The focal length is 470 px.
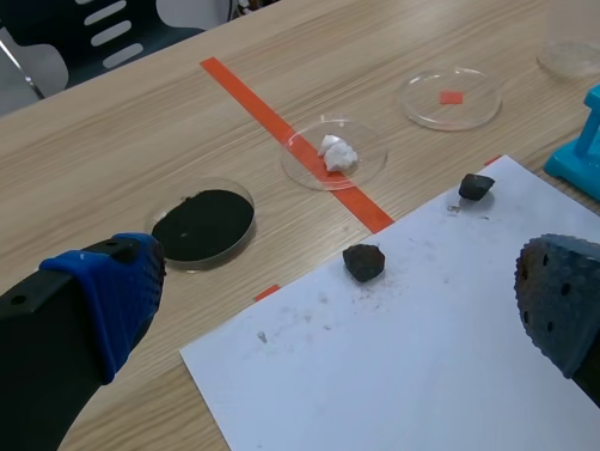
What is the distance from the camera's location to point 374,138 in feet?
1.40

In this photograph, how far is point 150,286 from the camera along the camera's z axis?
11.0 centimetres

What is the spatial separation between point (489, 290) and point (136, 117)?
37.9cm

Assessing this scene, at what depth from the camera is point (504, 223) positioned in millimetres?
346

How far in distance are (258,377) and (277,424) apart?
0.03m

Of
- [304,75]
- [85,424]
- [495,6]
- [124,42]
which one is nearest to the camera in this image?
[85,424]

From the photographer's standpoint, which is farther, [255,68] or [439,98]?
[255,68]

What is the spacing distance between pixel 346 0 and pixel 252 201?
1.162ft

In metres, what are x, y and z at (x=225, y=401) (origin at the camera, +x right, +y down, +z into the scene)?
(-0.045, 0.107, 0.279)

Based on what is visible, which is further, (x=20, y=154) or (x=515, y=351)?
(x=20, y=154)

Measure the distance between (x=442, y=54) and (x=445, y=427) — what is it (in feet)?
1.27

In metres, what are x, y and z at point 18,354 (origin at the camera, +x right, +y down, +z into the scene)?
(-0.044, 0.020, 0.072)

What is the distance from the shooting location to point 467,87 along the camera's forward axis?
457 millimetres

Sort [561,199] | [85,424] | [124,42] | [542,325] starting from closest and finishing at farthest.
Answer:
1. [542,325]
2. [85,424]
3. [561,199]
4. [124,42]

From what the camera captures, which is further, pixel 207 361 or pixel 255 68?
pixel 255 68

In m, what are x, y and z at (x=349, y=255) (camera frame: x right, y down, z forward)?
(0.034, 0.021, 0.326)

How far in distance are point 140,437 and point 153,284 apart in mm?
203

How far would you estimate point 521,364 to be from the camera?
0.899 ft

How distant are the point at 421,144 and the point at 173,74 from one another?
0.30 metres

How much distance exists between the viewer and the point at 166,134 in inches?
18.37

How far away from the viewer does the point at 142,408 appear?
282 millimetres

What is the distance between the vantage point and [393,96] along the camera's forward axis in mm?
465

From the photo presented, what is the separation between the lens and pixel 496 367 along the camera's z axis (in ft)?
0.90
